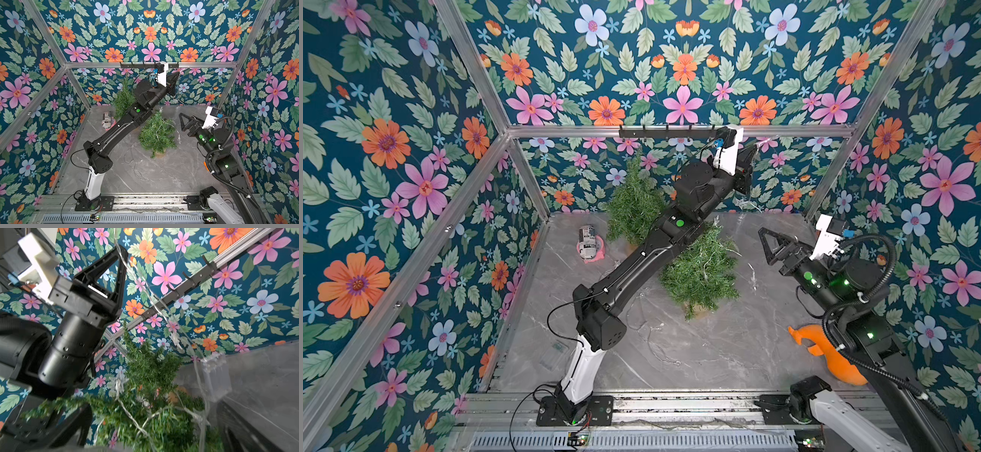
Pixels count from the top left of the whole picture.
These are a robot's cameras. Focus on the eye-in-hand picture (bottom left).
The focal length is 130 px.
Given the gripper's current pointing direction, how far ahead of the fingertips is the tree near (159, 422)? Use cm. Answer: 5.4 centimetres
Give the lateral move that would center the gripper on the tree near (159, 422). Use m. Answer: Right 0.013 metres
